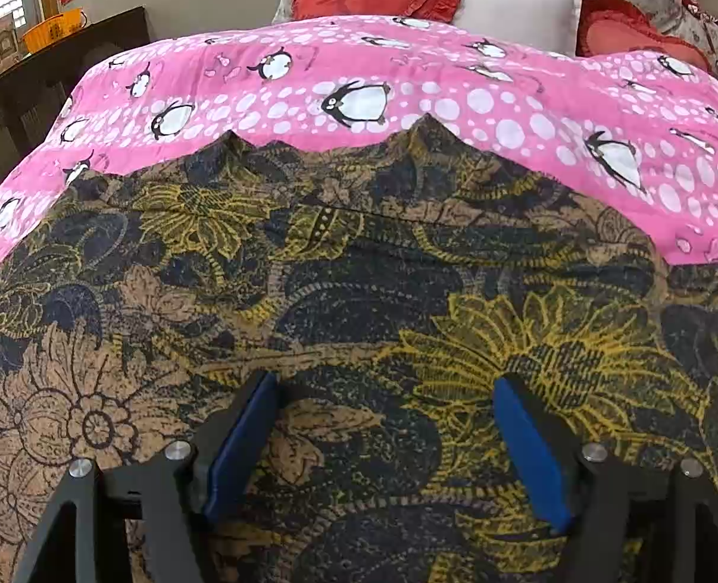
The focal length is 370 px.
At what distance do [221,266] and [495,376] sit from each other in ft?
0.397

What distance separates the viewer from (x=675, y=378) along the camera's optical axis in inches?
3.55

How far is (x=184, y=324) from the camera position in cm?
13.8

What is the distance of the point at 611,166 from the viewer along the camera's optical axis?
19.0cm

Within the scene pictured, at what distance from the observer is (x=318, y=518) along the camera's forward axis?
9.2 cm

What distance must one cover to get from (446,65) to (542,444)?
273 millimetres

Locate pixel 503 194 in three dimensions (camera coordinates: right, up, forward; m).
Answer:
(0.072, 0.049, 0.169)

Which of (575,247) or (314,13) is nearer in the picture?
(575,247)

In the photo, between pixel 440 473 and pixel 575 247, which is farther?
pixel 575 247

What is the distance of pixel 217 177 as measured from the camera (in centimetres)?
19.5

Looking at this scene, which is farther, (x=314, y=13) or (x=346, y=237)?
(x=314, y=13)

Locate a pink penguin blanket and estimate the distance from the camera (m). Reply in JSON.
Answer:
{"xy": [518, 113], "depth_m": 0.201}

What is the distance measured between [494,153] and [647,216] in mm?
106

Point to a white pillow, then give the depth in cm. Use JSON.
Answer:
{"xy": [518, 7], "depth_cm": 52.7}

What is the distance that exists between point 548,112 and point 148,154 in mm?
320

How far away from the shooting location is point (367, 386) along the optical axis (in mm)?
118

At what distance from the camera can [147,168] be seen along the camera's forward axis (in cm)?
22.2

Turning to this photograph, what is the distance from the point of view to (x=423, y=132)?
0.622ft

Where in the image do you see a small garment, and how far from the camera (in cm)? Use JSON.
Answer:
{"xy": [339, 292], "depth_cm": 14.3}

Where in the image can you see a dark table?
[41, 71]

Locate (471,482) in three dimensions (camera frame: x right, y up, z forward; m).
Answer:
(0.033, -0.057, 0.094)
